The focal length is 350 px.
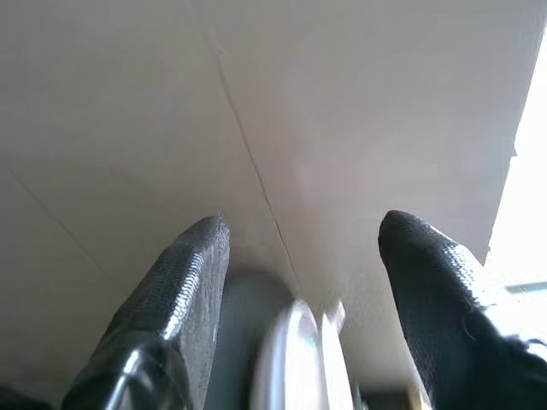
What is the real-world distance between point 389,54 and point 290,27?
84mm

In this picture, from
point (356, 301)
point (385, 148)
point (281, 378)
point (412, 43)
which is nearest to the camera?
point (281, 378)

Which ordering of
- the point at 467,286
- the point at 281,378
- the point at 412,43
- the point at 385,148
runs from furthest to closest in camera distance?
the point at 385,148, the point at 412,43, the point at 281,378, the point at 467,286

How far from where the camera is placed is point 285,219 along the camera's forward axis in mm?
434

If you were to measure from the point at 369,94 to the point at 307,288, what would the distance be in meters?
0.34

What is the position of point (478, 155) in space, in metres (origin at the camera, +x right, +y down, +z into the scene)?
(0.210, -0.047, 0.355)

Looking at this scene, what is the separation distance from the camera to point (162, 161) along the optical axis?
1.210 feet

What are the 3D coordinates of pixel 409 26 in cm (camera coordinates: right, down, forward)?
(10.5, -13.5, 26.7)

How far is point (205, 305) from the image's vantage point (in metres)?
0.07

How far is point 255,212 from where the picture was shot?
0.43m

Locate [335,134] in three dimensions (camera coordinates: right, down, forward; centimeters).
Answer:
(6.0, -6.5, 34.0)

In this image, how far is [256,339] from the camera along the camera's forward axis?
270mm

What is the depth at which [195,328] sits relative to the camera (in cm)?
6.4

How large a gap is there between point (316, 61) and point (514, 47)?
0.517 ft

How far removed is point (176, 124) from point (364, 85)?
179 mm

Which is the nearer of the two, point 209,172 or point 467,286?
point 467,286

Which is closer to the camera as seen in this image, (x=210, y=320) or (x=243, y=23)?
(x=210, y=320)

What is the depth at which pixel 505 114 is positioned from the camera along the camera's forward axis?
322 mm

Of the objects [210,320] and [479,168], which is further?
[479,168]

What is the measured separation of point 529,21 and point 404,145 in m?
0.13

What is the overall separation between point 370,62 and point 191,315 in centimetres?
27.9

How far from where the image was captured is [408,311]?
0.259 ft

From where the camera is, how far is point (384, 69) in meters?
0.29
